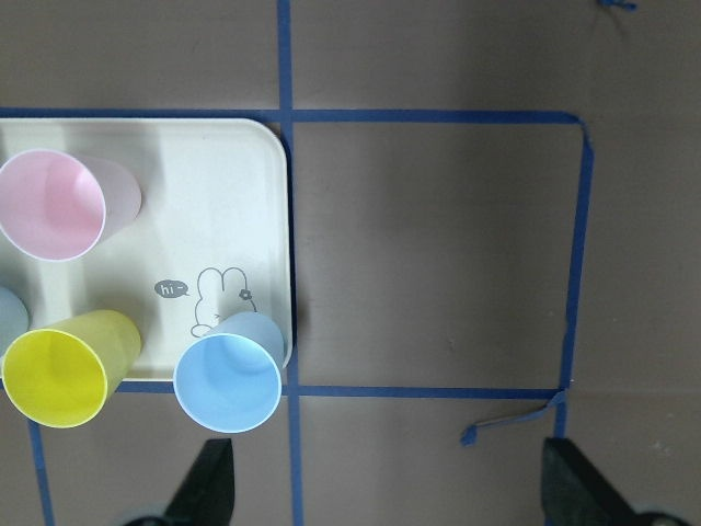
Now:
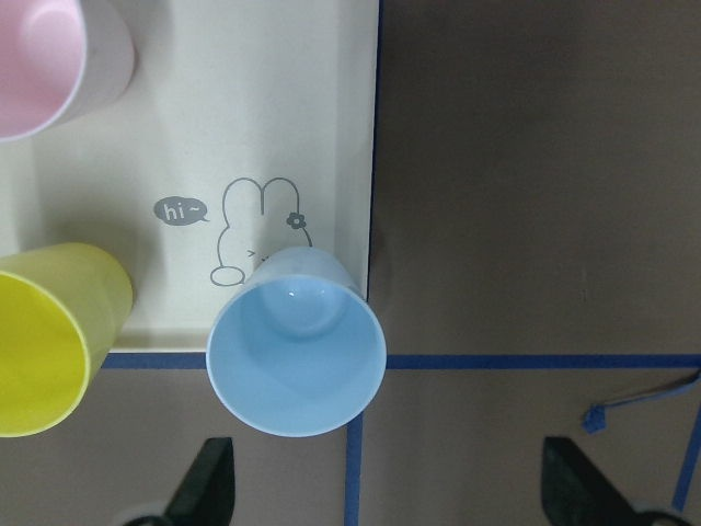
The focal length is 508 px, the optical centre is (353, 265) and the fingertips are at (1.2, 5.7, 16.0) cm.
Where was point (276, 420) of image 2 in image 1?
[220, 422]
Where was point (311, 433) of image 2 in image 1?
[238, 430]
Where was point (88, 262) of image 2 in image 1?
[111, 323]
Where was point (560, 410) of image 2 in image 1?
[443, 428]
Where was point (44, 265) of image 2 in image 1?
[83, 325]
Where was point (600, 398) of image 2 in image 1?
[472, 420]
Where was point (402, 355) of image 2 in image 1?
[323, 385]
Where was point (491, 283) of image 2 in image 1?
[382, 335]
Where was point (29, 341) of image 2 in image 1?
[73, 372]
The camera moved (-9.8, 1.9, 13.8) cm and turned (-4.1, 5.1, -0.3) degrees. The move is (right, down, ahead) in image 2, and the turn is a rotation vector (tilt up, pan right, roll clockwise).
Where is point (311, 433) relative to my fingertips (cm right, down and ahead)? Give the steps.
Same point in image 1: (238, 430)
Lens distortion: small
Corrected for the turn = (238, 430) rotated by (4.1, -5.1, 0.3) degrees = (191, 393)
Parallax in x = 191 - 311 = -120 px
Pixels from centre = 191 - 353 = -162 px
Depth = (focal length * move right - pixels from centre * move ahead) / parallax = (508 * (-9.8) - (-162) * 13.8) / (-120) = (-4978.4 - (-2235.6)) / (-120) = -2742.8 / (-120) = 22.9 cm
Right of the camera = (x - centre x) * depth / focal length = (311 - 353) * 22.9 / 508 = -1.9 cm
Down from the camera = (y - centre y) * depth / focal length = (433 - 265) * 22.9 / 508 = 7.6 cm
From the fingertips = (right, down, depth) - fingertips = (-1.9, 7.6, 22.9) - (1.2, 5.7, 16.0) = (-3.1, 1.9, 6.9) cm
Between the fingers? no
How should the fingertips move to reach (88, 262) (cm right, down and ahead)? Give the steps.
Same point in image 1: (111, 323)
Lens distortion: small
Corrected for the turn = (111, 323) rotated by (4.1, -5.1, 0.3) degrees = (54, 287)
Parallax in x = 54 - 88 = -34 px
Pixels from centre = 54 - 353 = -299 px
Depth = (focal length * move right - pixels from centre * move ahead) / parallax = (508 * (-9.8) - (-299) * 13.8) / (-34) = (-4978.4 - (-4126.2)) / (-34) = -852.2 / (-34) = 25.1 cm
Right of the camera = (x - centre x) * depth / focal length = (88 - 353) * 25.1 / 508 = -13.1 cm
Down from the camera = (y - centre y) * depth / focal length = (262 - 265) * 25.1 / 508 = -0.1 cm
From the fingertips = (right, down, depth) - fingertips = (-13.1, -0.1, 25.1) - (1.2, 5.7, 16.0) = (-14.3, -5.8, 9.1) cm
Between the fingers? no
